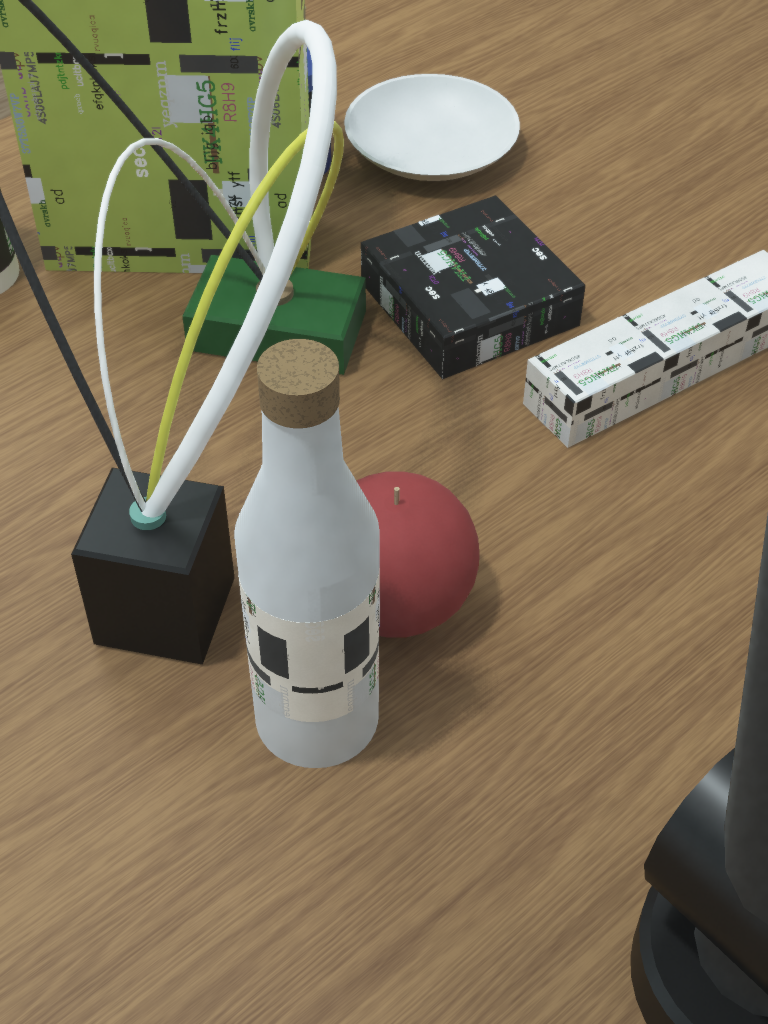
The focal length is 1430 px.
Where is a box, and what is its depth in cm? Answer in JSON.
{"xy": [471, 285], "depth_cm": 85.7}
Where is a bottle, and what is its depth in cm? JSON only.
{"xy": [308, 569], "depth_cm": 57.0}
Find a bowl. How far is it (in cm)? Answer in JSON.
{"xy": [432, 126], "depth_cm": 101.7}
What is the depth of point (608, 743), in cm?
68.8
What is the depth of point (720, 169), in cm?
99.2
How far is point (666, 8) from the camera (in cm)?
113.1
